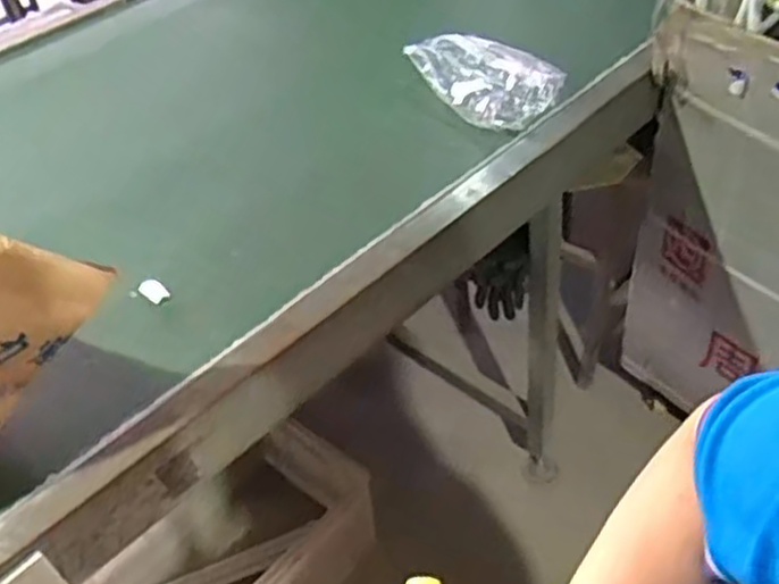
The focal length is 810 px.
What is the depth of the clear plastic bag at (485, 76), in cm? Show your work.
Edge pixels: (403, 49), (555, 102)
Actual size: about 26.2 cm
Size in pixels = sqrt((555 - 403)^2 + (102 - 49)^2) = 161 px
Depth = focal length * actual size / size in pixels = 810 * 26.2 / 161 = 131.8 cm
